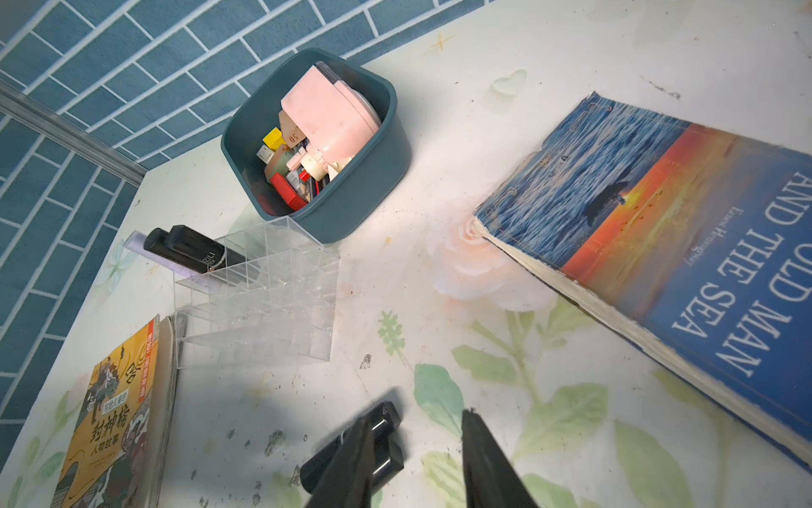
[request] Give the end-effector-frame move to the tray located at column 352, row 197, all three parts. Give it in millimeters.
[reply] left: 55 millimeters, up: 21 millimeters and forward: 198 millimeters
